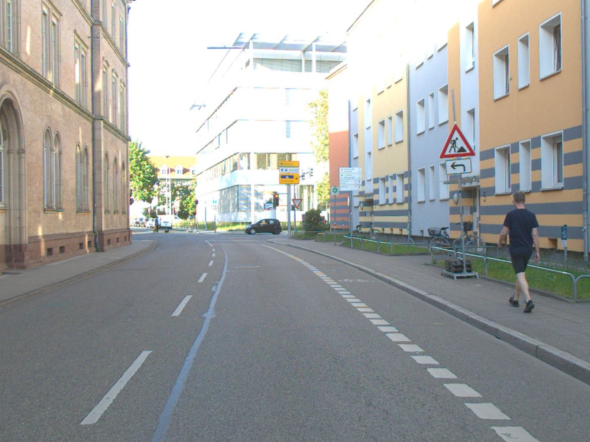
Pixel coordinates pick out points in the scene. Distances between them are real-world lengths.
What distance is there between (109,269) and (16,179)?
12.8 feet

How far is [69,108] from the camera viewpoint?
28.7 m

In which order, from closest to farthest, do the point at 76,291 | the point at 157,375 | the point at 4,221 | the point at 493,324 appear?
the point at 157,375
the point at 493,324
the point at 76,291
the point at 4,221

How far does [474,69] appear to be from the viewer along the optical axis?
2465 centimetres

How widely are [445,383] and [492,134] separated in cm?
1716

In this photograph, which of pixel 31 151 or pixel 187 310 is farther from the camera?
pixel 31 151

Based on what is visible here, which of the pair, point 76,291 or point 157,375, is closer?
point 157,375

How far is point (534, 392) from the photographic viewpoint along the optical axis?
6542mm

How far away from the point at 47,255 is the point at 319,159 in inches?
2206

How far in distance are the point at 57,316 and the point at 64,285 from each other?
641 cm

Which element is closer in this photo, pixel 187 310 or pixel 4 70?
pixel 187 310

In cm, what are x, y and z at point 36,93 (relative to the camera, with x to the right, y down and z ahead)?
(-840, -393, 2375)

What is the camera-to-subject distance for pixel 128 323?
35.3 feet

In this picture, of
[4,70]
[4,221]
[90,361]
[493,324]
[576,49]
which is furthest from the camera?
[4,221]

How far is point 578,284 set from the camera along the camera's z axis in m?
12.3

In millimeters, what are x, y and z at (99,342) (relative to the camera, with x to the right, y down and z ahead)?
(-2430, 1443, 9138)

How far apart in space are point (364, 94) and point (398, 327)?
32729 mm

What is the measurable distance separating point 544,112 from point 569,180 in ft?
7.21

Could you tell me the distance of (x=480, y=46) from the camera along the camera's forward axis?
23872mm

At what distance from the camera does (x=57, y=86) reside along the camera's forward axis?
27.4m

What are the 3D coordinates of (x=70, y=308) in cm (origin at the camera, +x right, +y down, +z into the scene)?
(-392, 146, 1284)

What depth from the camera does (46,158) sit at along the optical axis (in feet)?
85.0

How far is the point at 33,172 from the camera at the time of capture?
76.8ft
